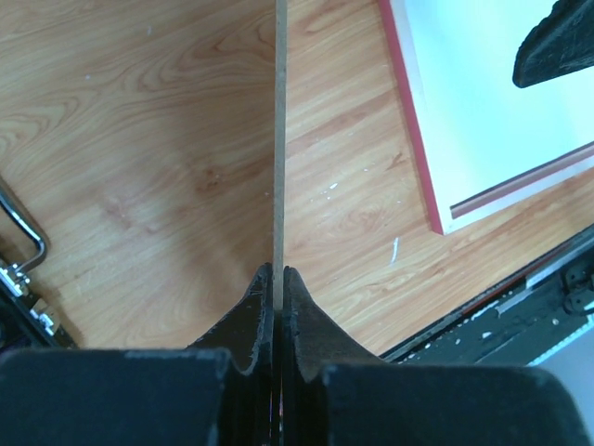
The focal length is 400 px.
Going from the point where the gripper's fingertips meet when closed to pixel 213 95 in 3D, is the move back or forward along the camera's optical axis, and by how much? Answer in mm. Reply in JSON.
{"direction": "forward", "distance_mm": 207}

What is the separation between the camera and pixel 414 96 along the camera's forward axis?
40.1 cm

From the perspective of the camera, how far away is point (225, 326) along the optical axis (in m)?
0.09

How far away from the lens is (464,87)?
1.412 ft

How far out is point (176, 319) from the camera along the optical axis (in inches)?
15.49

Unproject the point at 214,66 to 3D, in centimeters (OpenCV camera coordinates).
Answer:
(-7.3, -13.8, 35.2)

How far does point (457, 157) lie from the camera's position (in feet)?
1.46

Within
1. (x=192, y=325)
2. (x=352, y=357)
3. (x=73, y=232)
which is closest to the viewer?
(x=352, y=357)

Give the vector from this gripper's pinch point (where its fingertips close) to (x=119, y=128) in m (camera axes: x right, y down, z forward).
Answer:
(-0.146, -0.100, 0.191)

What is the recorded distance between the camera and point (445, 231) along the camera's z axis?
44.4cm

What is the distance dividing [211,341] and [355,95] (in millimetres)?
360

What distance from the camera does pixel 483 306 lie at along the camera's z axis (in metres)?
0.51

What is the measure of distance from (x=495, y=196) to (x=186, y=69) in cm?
35.8

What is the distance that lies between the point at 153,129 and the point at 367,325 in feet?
1.02

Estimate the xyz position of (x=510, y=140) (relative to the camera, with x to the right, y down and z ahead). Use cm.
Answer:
(24.0, -9.3, 46.0)

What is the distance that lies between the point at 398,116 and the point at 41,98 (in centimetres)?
32.9

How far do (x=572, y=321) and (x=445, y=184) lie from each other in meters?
0.30

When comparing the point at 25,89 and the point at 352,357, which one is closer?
the point at 352,357

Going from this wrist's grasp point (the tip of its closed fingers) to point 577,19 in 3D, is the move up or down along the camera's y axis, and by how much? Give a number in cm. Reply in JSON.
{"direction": "up", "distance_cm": 7.5}

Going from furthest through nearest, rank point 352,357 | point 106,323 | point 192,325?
point 192,325 → point 106,323 → point 352,357

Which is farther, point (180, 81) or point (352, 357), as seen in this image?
point (180, 81)

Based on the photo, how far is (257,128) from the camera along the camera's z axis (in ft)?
1.23

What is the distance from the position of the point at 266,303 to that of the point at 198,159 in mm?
285

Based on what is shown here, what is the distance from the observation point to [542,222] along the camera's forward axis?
509 mm

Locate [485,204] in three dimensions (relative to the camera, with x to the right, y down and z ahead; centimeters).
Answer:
(21.0, -2.0, 45.4)

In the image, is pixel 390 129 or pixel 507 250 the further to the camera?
pixel 507 250

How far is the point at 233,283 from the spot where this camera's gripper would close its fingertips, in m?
0.26
